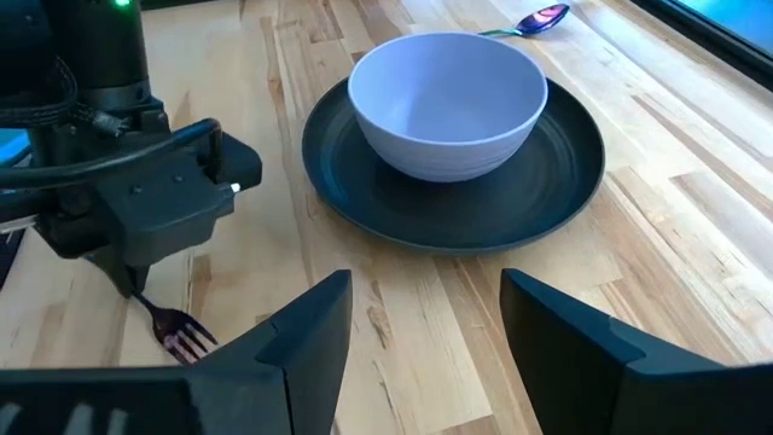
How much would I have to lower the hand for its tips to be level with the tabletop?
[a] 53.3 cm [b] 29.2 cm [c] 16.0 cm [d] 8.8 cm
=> c
